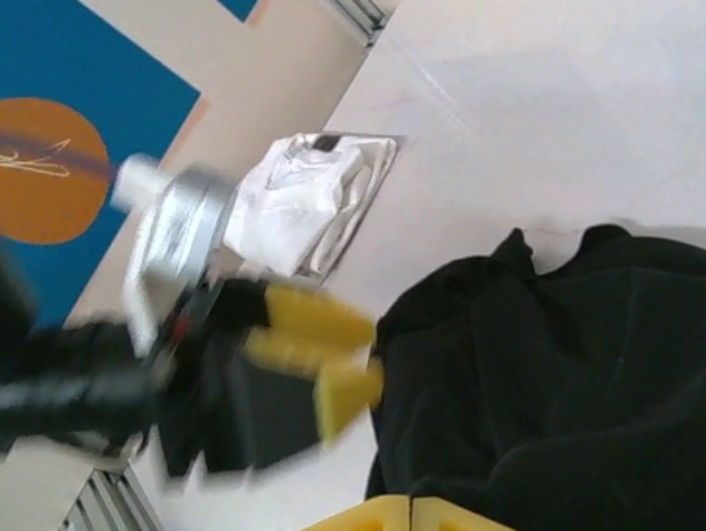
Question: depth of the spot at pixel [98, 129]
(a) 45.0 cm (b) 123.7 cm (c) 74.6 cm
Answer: c

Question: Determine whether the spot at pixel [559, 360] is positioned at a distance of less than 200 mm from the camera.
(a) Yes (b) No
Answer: b

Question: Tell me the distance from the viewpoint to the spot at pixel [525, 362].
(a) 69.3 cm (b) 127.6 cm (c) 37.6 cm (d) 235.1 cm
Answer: c

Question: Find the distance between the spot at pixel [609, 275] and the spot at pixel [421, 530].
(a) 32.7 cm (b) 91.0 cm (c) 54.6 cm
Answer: a

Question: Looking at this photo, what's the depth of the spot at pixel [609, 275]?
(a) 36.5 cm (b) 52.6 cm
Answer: a

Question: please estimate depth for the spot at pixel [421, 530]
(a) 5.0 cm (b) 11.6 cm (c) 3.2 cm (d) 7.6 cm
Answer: d

